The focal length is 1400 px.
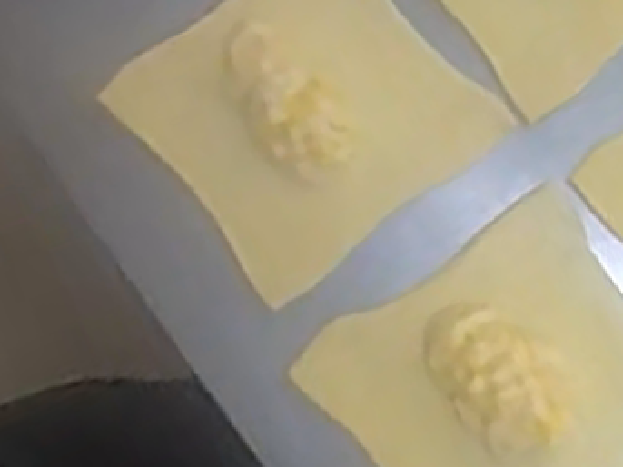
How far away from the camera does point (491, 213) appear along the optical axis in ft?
1.514

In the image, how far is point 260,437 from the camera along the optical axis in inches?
18.35

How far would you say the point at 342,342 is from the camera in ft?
1.517

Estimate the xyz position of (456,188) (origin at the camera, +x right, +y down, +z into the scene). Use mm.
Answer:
(48, -15, 464)

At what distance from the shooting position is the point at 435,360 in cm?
44.6

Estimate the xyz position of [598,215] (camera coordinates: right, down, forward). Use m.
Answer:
(0.094, -0.005, 0.456)

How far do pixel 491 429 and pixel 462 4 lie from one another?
141 millimetres

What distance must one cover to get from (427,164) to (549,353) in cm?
7.5

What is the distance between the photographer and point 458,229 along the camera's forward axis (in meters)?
0.462

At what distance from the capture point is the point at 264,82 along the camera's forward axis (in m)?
0.464

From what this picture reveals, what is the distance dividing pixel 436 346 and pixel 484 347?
0.015 m

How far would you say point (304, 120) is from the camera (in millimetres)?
460

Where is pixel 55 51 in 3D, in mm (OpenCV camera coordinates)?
(-96, -70, 555)

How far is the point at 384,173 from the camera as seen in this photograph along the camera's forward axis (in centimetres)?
46.7

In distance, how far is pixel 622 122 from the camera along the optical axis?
0.458m

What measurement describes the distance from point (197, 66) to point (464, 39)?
8.9cm
